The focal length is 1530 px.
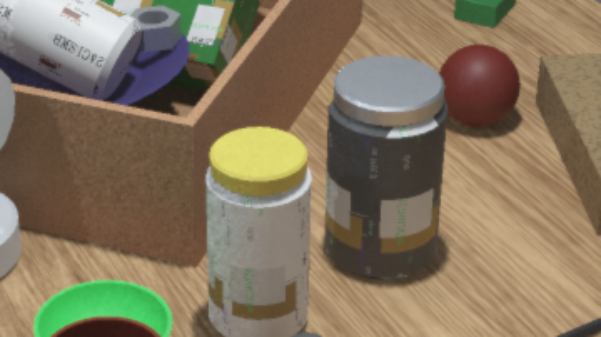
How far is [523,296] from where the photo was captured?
108.3 centimetres

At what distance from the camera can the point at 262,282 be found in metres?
0.995

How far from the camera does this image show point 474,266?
111.0 centimetres

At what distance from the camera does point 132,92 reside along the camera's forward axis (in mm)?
1169

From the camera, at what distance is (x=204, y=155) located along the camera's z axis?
1.071 m

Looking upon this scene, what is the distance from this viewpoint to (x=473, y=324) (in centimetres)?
105.5

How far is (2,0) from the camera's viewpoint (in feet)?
3.701

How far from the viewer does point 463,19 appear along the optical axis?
1421 millimetres
